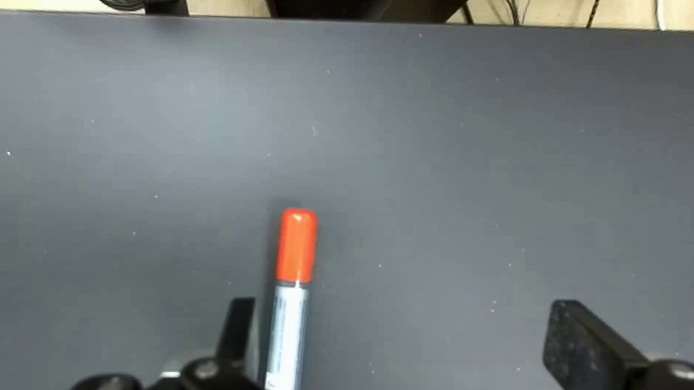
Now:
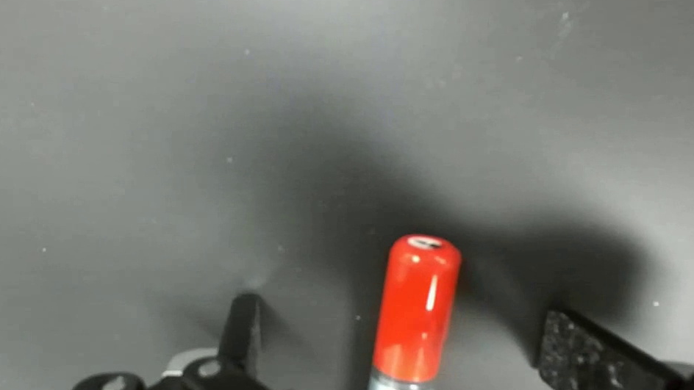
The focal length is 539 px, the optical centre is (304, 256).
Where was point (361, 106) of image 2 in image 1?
[227, 169]
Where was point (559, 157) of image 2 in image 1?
[325, 192]
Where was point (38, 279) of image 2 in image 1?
[39, 271]
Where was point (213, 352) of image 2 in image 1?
[147, 310]
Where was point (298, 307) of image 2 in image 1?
[197, 279]
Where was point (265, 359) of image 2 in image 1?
[179, 314]
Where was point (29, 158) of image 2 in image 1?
[42, 198]
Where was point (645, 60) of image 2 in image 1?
[355, 147]
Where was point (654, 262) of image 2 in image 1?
[379, 244]
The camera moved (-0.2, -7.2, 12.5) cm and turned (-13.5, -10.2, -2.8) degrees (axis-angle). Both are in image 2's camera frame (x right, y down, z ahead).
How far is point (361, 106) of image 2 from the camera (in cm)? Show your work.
In image 1: (227, 169)
Lens distortion: small
With the camera's turn undone = (227, 169) rotated by (13.5, 10.2, 2.8) degrees = (330, 31)
Parallax in y = 31 − 106 = -75 px
Pixels from centre = 31 − 256 = -225 px
Depth = (focal length × move down − pixels from centre × move ahead) / parallax = (539 × (-7.2) − (-225) × 12.5) / (-75) = (-3880.8 − (-2812.5)) / (-75) = -1068.3 / (-75) = 14.2 cm
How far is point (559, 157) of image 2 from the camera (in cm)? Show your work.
In image 1: (325, 192)
Lens distortion: small
With the camera's turn undone = (325, 192) rotated by (13.5, 10.2, 2.8) degrees = (434, 57)
Parallax in x = 434 − 559 = -125 px
Pixels from centre = 434 − 304 = 130 px
Depth = (focal length × move right − pixels from centre × move ahead) / parallax = (539 × (-0.2) − 130 × 12.5) / (-125) = (-107.8 − 1625) / (-125) = -1732.8 / (-125) = 13.9 cm
